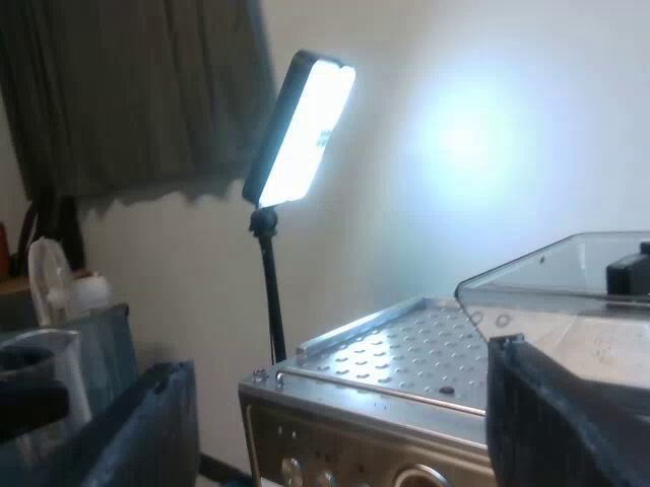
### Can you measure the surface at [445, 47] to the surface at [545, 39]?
0.7ft.

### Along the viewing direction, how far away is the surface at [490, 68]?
4.2ft.

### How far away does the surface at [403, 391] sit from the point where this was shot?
1.0ft.

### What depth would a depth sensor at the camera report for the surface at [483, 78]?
4.2ft.

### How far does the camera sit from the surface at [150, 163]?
6.7ft.

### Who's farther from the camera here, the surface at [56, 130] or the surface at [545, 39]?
The surface at [56, 130].

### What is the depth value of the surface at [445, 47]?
4.4ft.

